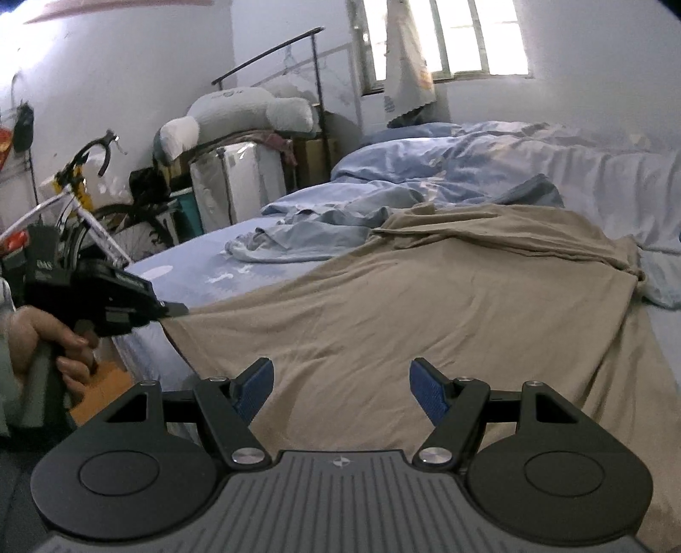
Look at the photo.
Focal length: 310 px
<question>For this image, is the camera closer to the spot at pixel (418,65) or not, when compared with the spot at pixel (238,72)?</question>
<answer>yes</answer>
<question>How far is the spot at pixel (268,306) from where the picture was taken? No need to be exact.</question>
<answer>about 0.4 meters</answer>
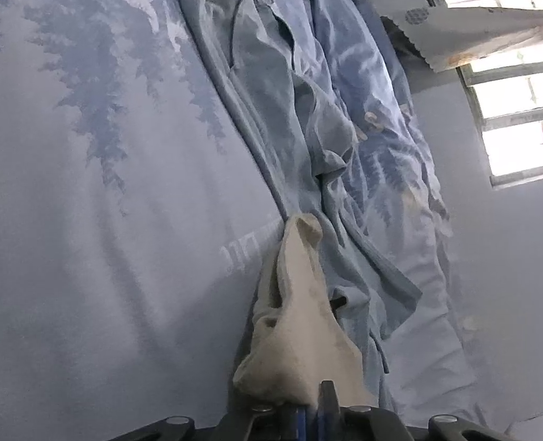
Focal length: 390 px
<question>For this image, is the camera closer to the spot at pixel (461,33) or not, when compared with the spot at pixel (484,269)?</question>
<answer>yes</answer>
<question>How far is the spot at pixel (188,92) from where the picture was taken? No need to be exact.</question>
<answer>about 0.3 meters</answer>
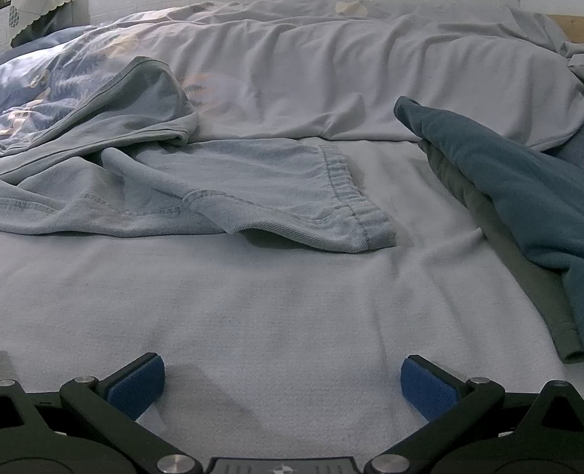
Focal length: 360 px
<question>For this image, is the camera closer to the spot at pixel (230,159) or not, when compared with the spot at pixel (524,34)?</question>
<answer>yes</answer>
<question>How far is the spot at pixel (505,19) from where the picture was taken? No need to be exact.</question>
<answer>about 0.8 meters</answer>
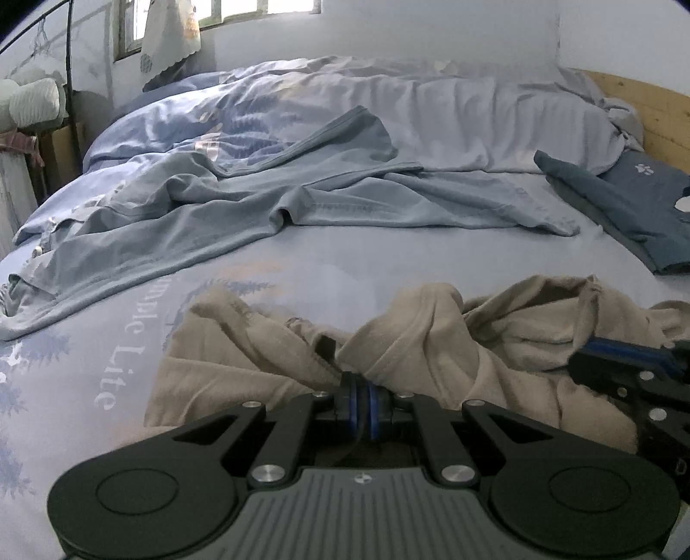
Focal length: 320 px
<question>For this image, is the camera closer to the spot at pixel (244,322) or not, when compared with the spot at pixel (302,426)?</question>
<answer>no</answer>
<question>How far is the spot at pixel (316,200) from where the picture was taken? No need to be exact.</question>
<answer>about 0.4 meters</answer>
